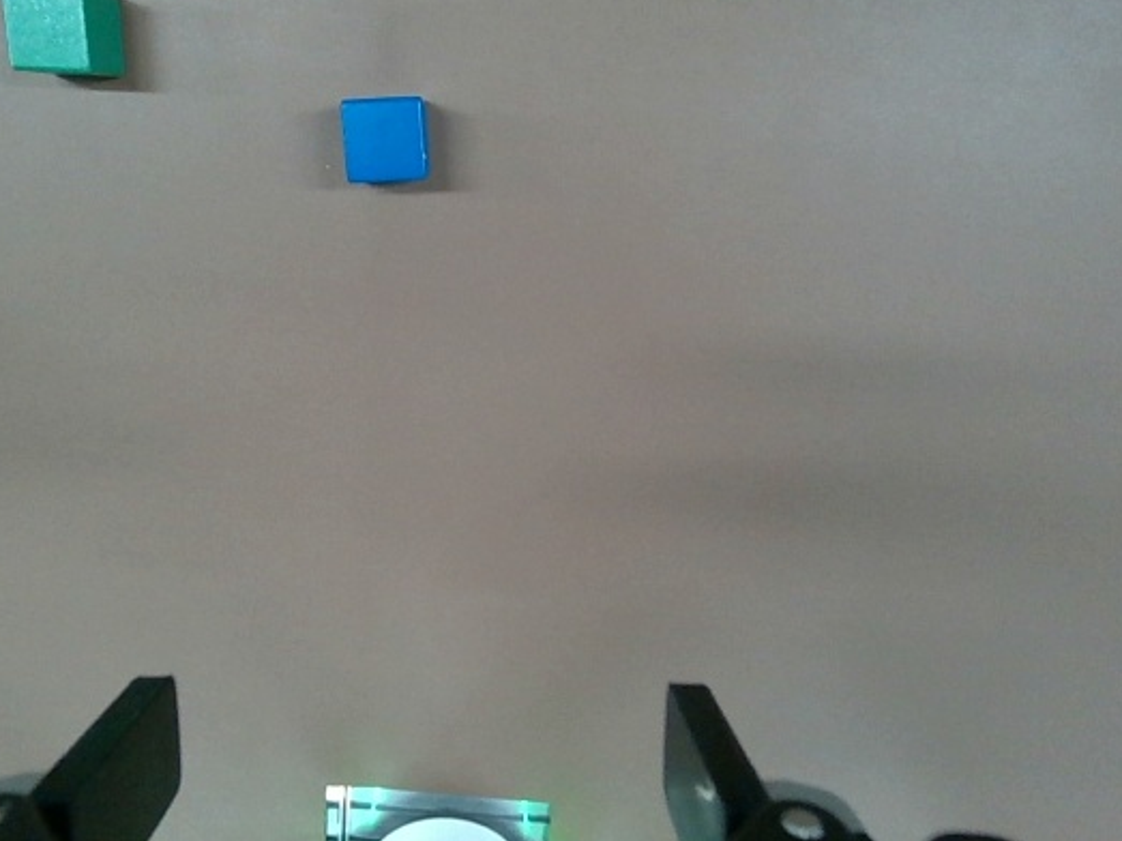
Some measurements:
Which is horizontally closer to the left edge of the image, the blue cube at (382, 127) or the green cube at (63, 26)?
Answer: the green cube
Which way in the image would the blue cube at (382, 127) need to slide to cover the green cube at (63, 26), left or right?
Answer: left
